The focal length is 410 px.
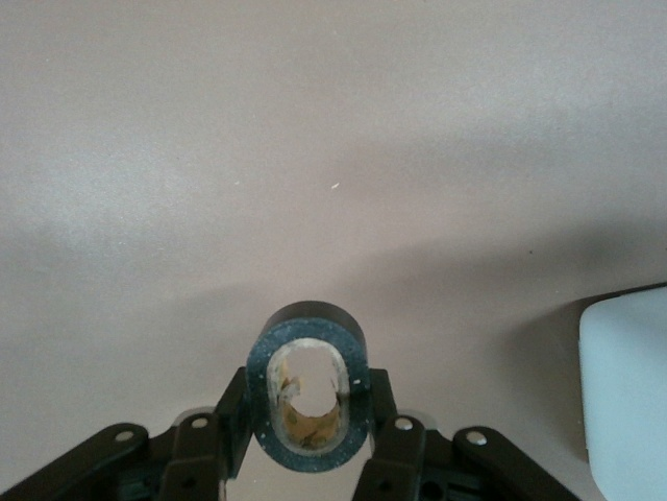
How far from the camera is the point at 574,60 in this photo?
0.23m

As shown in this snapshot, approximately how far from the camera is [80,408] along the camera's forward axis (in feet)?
0.86

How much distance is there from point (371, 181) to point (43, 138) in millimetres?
191

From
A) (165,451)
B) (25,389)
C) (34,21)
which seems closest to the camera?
(165,451)

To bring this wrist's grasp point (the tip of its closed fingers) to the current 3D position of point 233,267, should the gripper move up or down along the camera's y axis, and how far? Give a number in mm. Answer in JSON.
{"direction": "up", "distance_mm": 54}

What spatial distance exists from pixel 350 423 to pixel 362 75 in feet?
0.60

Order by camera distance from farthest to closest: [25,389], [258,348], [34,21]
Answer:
[25,389], [34,21], [258,348]

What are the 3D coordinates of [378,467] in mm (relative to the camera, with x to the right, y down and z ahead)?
(10, 48, 91)

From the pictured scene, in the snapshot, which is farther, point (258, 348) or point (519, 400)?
point (519, 400)

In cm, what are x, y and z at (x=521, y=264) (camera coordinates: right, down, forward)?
(11.6, 0.6, 25.3)

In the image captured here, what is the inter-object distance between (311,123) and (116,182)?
0.393ft

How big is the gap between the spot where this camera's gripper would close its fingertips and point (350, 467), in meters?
0.14

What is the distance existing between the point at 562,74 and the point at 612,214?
9.0cm

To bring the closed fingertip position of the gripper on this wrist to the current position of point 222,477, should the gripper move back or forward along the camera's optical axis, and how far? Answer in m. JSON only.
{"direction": "back", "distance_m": 0.074}

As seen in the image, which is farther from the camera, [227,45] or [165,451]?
[227,45]

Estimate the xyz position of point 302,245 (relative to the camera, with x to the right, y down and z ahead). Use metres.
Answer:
(-0.021, -0.006, 0.247)

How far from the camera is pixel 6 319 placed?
9.85 inches

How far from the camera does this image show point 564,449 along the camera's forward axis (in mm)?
279

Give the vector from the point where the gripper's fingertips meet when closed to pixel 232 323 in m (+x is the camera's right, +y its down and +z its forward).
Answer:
(-0.055, -0.019, 0.091)

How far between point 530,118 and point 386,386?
0.606 ft

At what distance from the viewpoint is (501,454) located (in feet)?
0.33

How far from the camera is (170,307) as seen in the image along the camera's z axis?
0.827 feet

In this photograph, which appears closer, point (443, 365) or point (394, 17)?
point (394, 17)

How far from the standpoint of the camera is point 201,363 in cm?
25.9

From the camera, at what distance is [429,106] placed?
23.3 cm

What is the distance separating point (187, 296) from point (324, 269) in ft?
0.29

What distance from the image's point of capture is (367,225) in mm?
246
